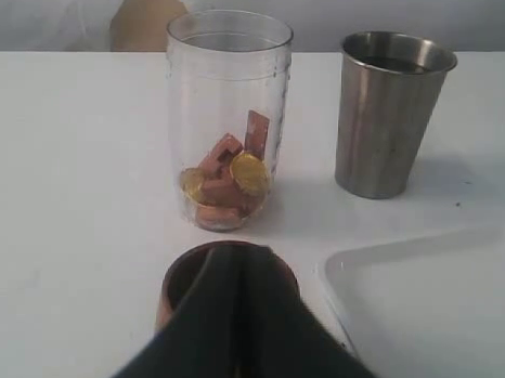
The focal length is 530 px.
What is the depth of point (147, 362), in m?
0.072
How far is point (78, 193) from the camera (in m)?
0.446
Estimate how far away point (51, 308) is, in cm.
33.9
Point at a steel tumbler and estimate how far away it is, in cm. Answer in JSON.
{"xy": [390, 115], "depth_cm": 41.2}
